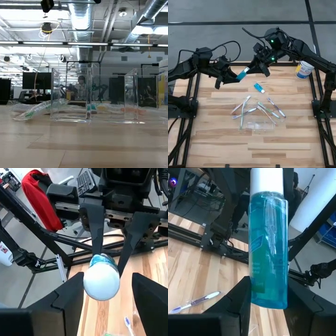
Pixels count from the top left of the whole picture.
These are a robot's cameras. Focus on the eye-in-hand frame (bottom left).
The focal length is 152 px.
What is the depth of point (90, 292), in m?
0.093
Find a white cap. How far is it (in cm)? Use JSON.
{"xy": [101, 281], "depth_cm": 9.1}
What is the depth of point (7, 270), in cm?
296.2
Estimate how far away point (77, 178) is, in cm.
135.0
